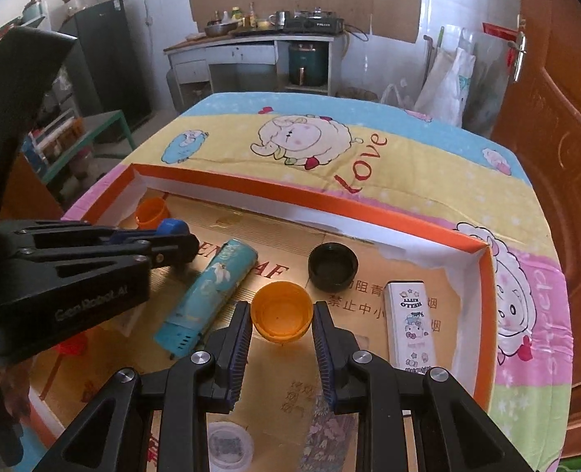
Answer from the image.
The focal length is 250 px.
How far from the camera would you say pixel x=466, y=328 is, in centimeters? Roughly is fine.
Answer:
12 centimeters
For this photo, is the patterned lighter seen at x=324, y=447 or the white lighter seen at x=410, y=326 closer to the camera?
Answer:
the patterned lighter
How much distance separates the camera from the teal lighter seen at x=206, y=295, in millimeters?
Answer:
136 millimeters
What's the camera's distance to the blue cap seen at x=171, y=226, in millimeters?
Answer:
150 millimeters
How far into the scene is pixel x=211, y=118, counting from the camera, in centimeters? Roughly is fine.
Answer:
32 centimeters
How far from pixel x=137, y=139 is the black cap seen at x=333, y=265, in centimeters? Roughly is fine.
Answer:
242 centimeters
